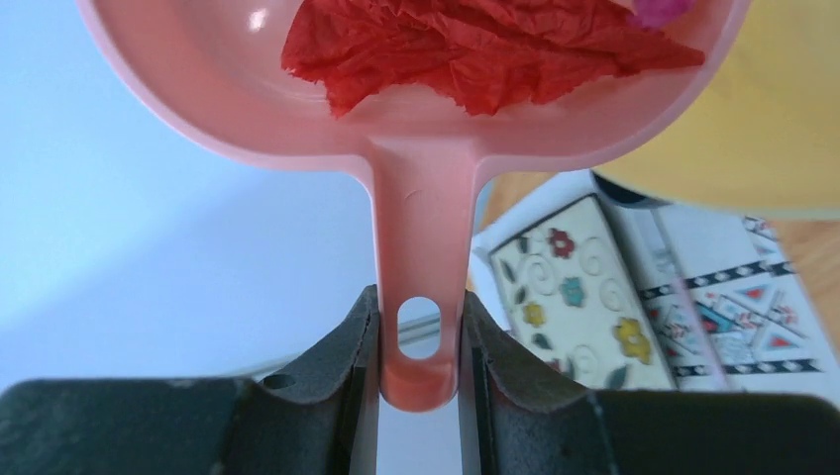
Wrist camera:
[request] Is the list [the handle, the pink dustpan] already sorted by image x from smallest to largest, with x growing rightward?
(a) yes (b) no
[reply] b
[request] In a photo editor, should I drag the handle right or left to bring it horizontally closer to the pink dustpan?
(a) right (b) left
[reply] b
